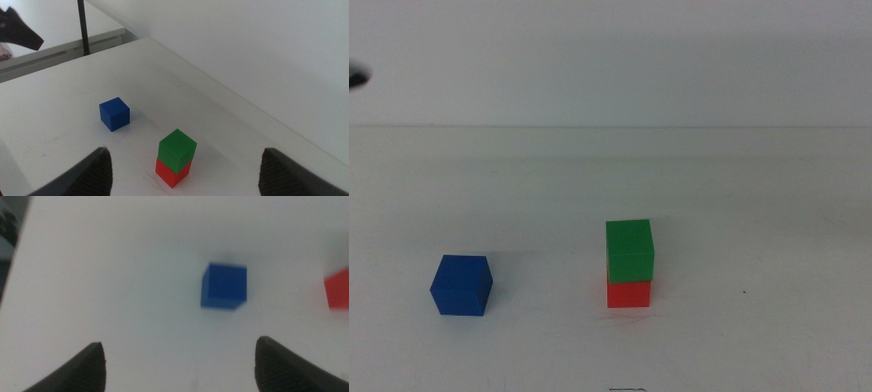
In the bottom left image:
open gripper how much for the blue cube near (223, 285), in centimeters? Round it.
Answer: Roughly 6 cm.
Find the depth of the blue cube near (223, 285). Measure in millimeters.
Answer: 308 mm or so.
